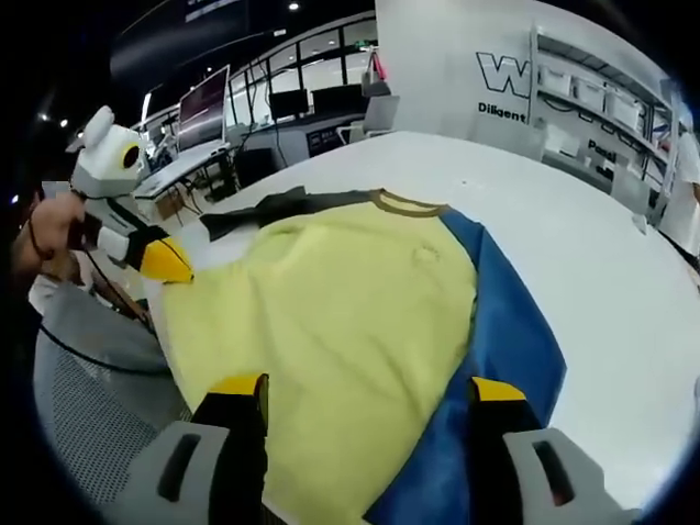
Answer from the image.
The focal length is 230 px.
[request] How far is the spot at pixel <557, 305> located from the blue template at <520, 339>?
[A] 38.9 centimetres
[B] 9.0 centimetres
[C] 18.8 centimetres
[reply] B
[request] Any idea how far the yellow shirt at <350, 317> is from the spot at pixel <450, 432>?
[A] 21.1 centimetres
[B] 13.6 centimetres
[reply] B
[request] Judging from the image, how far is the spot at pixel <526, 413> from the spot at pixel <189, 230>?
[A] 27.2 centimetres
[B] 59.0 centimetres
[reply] B
